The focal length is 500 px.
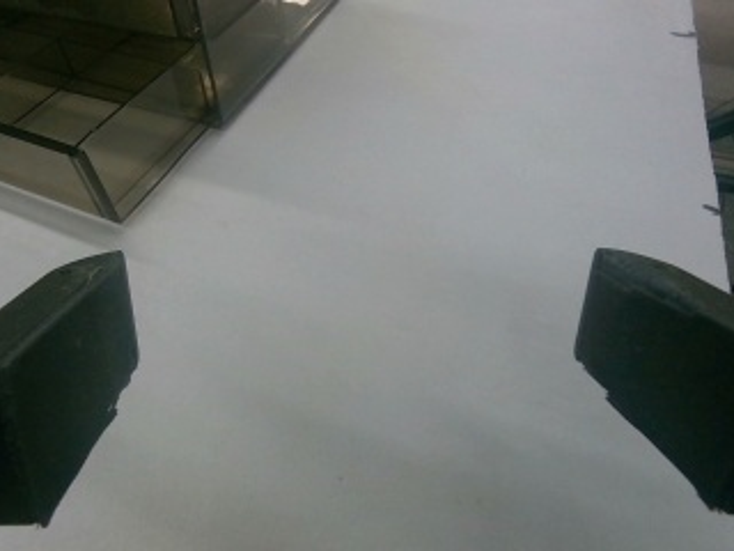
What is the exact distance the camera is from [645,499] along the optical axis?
0.387 feet

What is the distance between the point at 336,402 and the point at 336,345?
0.67 inches

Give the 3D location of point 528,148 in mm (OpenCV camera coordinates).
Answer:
(61, -49, 196)

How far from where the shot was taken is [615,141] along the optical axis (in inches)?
7.91

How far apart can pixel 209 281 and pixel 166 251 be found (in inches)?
0.81

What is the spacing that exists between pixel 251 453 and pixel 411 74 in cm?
18.0

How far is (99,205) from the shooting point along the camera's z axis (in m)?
0.153

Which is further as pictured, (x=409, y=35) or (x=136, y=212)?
(x=409, y=35)

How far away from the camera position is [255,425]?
0.123m

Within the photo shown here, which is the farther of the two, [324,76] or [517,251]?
[324,76]

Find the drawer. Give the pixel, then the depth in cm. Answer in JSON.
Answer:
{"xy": [67, 127], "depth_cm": 19.3}

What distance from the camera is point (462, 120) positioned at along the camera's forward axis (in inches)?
8.14

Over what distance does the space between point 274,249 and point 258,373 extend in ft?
0.146

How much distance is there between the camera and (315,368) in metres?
0.134

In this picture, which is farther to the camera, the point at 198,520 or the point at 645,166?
the point at 645,166

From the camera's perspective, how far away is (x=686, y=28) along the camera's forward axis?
10.16 inches

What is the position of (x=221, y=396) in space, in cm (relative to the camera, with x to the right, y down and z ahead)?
(-3.8, 3.2, 12.7)

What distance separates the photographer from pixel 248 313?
0.144 meters
